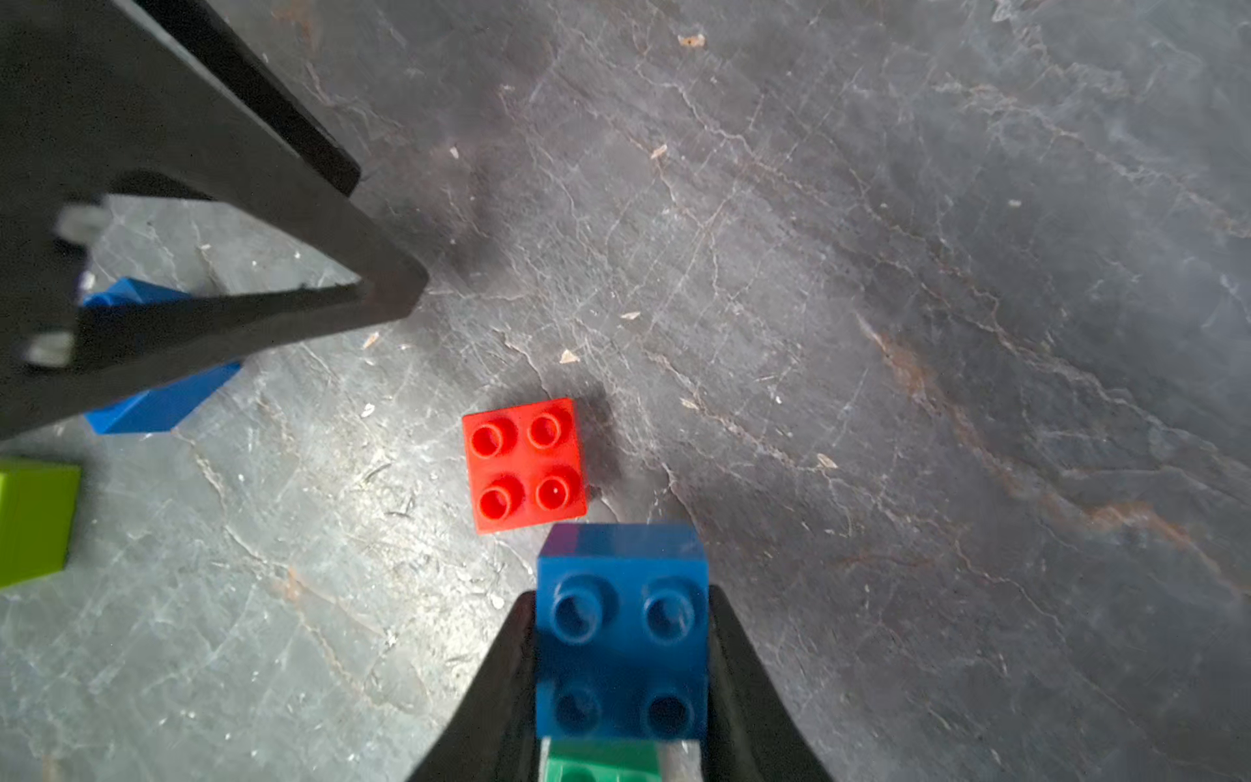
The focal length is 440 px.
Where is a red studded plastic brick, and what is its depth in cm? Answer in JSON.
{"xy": [523, 449], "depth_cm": 12.5}
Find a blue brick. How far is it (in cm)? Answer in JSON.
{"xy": [623, 577], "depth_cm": 8.1}
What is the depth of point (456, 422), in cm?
14.4
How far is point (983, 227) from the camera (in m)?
0.147
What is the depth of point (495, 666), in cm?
7.0
